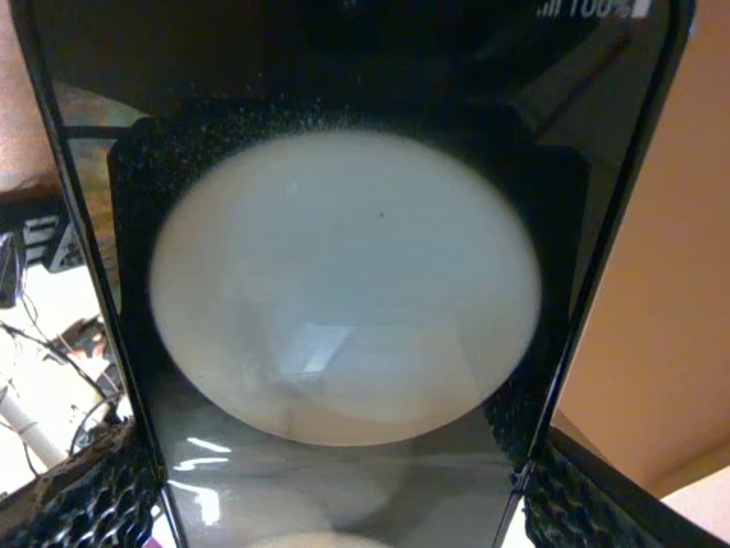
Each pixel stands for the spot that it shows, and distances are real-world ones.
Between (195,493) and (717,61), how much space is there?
85.3 centimetres

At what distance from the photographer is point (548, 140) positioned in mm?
64

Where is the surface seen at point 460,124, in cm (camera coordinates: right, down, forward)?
(1.2, -1.9, 6.2)

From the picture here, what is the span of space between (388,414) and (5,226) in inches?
14.20

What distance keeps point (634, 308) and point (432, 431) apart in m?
0.79

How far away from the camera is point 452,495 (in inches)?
3.83

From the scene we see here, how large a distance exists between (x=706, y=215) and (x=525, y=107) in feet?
2.65

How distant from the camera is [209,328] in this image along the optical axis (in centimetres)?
7.5

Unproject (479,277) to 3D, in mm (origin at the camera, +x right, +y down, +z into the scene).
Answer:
(17, 1, 73)

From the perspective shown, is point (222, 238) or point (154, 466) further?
point (154, 466)

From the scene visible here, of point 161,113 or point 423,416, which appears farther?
point 423,416

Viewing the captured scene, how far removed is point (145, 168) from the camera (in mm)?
63

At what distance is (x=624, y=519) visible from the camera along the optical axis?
2.57 inches

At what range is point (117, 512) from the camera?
7.7cm

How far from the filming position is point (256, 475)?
0.301 ft

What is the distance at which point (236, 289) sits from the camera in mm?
72
